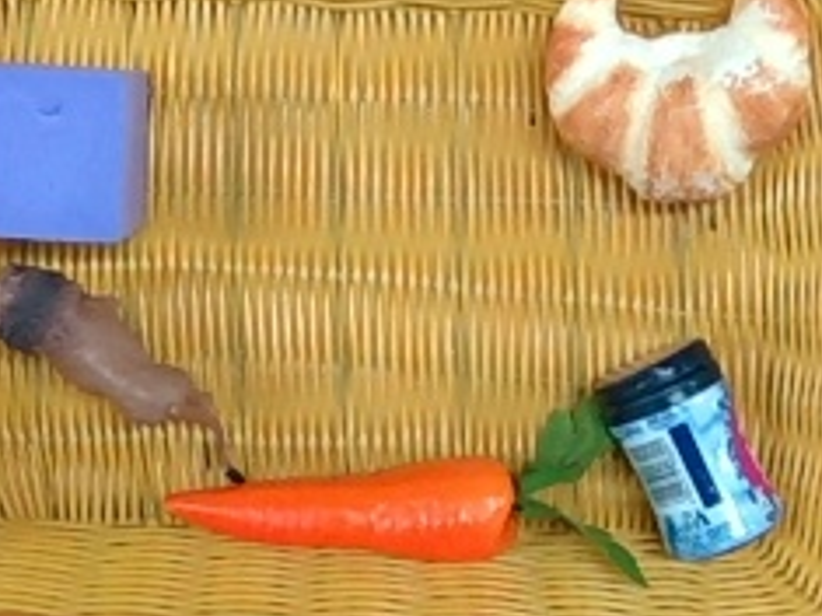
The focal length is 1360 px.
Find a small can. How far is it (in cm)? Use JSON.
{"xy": [666, 407], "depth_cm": 51.5}
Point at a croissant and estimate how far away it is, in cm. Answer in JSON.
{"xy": [680, 110], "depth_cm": 49.6}
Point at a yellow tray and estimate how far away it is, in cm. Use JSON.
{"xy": [379, 257], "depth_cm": 55.5}
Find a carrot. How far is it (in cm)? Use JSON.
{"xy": [438, 509], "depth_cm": 53.8}
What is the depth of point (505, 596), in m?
0.531
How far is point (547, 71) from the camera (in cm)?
51.5
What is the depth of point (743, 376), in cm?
55.3
